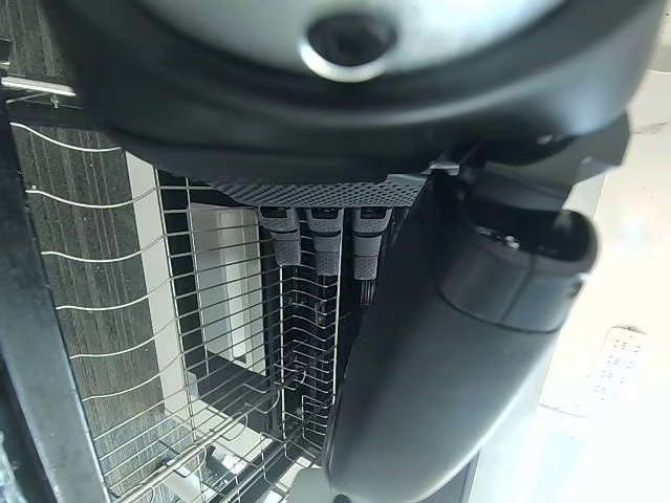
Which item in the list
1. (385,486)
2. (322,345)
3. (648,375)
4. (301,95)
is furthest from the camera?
(648,375)

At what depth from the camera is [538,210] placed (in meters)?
0.054

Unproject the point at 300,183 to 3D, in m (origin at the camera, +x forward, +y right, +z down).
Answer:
(0.065, -0.010, -0.016)

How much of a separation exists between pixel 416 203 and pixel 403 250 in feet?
0.034

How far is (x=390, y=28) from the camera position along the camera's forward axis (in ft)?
0.130

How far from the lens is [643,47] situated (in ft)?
0.134

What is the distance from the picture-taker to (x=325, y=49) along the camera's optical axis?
42mm

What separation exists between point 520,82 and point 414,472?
7.1 centimetres

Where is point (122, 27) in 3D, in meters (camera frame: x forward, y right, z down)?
(0.039, -0.029, -0.030)

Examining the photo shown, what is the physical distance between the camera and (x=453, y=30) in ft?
0.130

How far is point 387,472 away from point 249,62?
75 mm

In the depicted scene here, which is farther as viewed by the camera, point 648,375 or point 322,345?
point 648,375

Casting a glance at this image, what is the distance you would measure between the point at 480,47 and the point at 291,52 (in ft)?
0.081

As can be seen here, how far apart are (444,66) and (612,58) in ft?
0.071

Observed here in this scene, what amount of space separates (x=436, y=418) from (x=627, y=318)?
85.1 cm

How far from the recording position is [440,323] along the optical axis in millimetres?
51

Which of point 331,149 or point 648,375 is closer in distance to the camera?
point 331,149

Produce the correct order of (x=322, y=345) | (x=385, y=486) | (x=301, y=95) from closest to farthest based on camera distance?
(x=301, y=95) → (x=385, y=486) → (x=322, y=345)

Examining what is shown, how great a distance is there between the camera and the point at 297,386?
0.521m

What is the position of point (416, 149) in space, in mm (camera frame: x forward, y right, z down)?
(53, 11, -19)

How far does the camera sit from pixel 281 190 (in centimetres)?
11.8

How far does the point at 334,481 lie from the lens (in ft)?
0.233

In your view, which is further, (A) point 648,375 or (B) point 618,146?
(A) point 648,375
